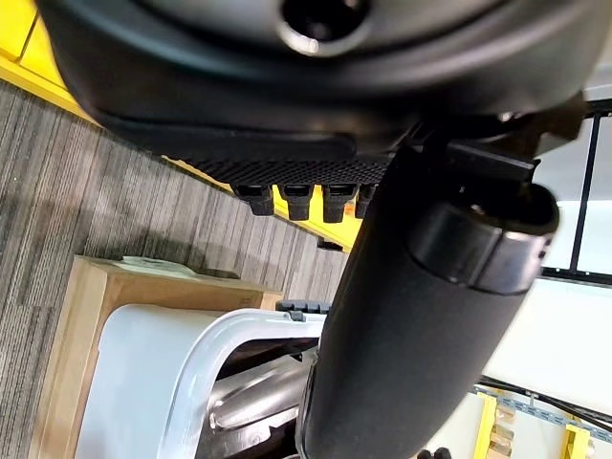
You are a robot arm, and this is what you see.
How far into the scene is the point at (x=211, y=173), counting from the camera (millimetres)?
90 millimetres
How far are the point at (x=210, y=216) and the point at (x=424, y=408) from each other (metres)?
0.735 metres
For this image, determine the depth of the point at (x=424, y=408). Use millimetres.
68 millimetres
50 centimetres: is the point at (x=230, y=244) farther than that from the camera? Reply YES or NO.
YES
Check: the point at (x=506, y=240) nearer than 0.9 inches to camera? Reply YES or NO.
NO
